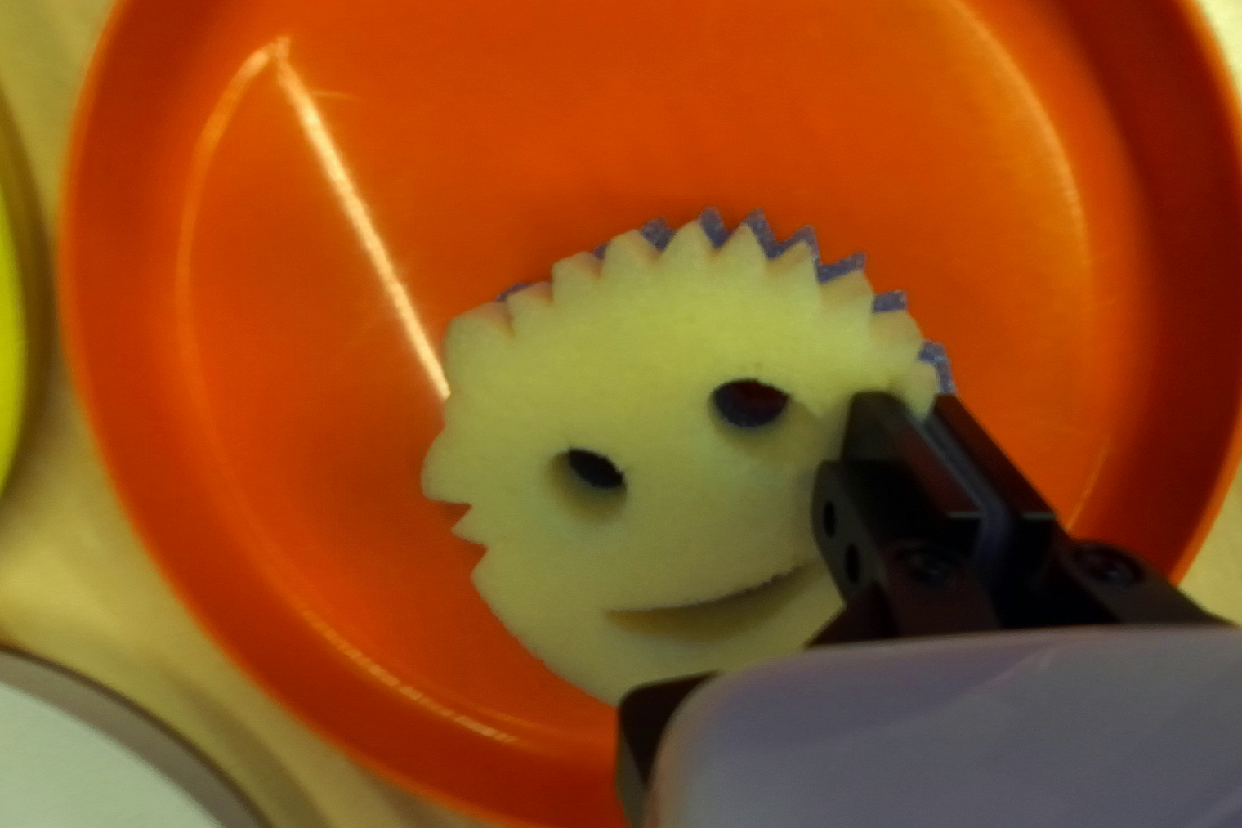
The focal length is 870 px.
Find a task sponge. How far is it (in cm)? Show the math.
Position in the image: (653, 507)
Endpoints: (476, 566), (916, 324)
Size in pixels = sqrt((916 - 476)^2 + (566 - 324)^2) = 502 px
True size: about 9.6 cm
Distance = focal length * true size / size in pixels = 870 * 9.6 / 502 = 16.6 cm
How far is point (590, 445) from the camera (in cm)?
16.4
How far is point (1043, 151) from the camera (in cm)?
17.5
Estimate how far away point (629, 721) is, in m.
0.101
